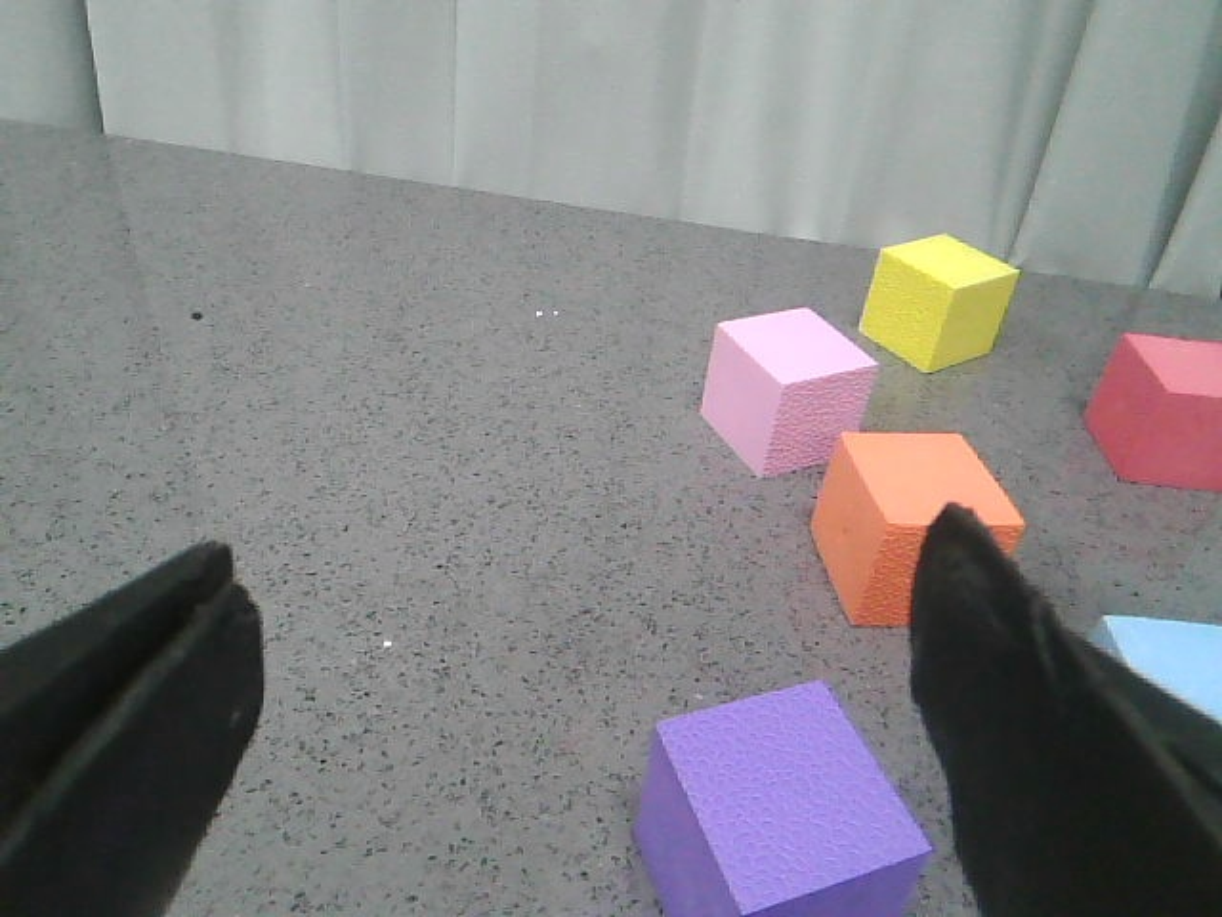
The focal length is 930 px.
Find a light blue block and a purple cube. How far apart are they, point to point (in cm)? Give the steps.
Light blue block: pixel (1169, 663), depth: about 32.8 cm
Purple cube: pixel (779, 803), depth: about 26.8 cm
Offset in the image plane: about 14.8 cm
Depth offset = 32.8 - 26.8 = 6.0 cm
Straight-line distance = sqrt(offset in the image plane^2 + depth offset^2) = sqrt(14.8^2 + 6.0^2) = 16.0 cm
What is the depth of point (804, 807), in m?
0.267
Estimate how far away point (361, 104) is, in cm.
73.0
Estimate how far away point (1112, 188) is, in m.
0.686
